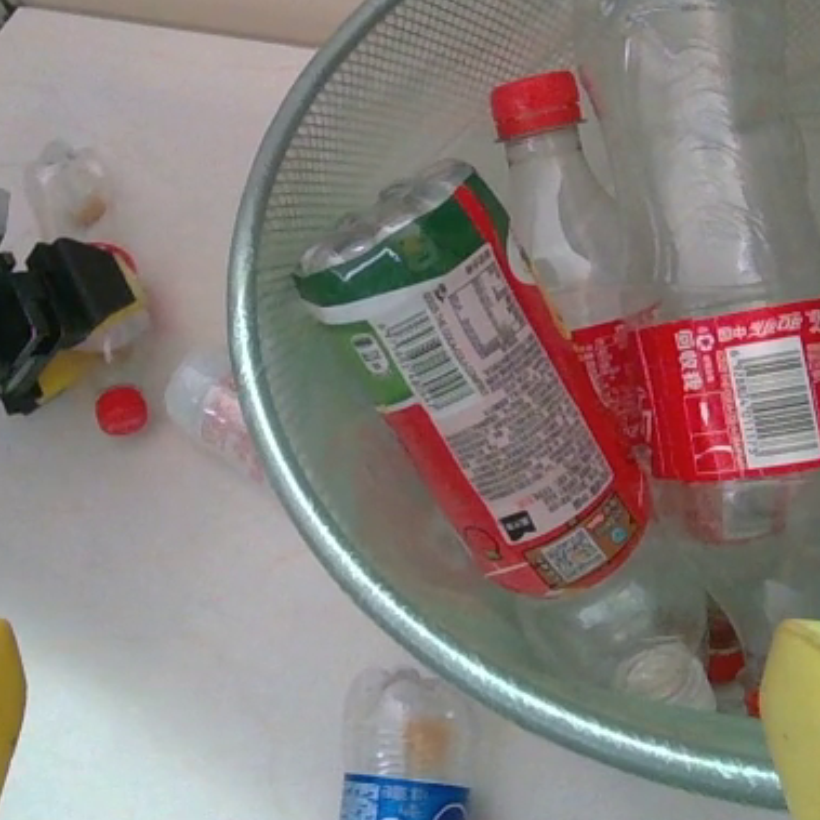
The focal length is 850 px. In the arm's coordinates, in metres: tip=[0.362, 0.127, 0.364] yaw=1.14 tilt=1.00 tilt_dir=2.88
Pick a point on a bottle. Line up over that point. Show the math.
Bottle: pixel (407, 725)
Where the gripper would land: (580, 796)
Error right in the picture ≈ -0.070 m
Error up in the picture ≈ 0.027 m
Picture right, in the arm's axes = (cos(yaw), sin(yaw)) = (cos(1.14), sin(1.14)) = (0.418, 0.909)
Picture up, in the arm's axes = (-sin(yaw), cos(yaw)) = (-0.909, 0.418)
Move = error right × picture right + error up × picture up = -0.070 × (0.418, 0.909) + 0.027 × (-0.909, 0.418) = (-0.054, -0.052) m
Goal = tip + move = (0.362, 0.127) + (-0.054, -0.052) = (0.308, 0.075) m
Length of the move = √((-0.054)² + (-0.052)²) = 0.075 m
Lined up before moving (within 0.02 m)? 0.075 ≥ 0.02, so no
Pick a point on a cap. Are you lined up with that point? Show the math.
Cap: pixel (531, 104)
Where the gripper would land: (580, 796)
Error right in the picture ≈ 0.019 m (measured parallel to the ground, though from here the point appears left of the landing spot)
Error up in the picture ≈ 0.200 m
Picture right, in the arm's axes = (cos(yaw), sin(yaw)) = (cos(1.14), sin(1.14)) = (0.418, 0.909)
Picture up, in the arm's axes = (-sin(yaw), cos(yaw)) = (-0.909, 0.418)
Move = error right × picture right + error up × picture up = 0.019 × (0.418, 0.909) + 0.200 × (-0.909, 0.418) = (-0.174, 0.101) m
Goal = tip + move = (0.362, 0.127) + (-0.174, 0.101) = (0.188, 0.228) m
Length of the move = √((-0.174)² + 0.101²) = 0.201 m
Lined up (within 0.02 m)? 0.201 ≥ 0.02, so no
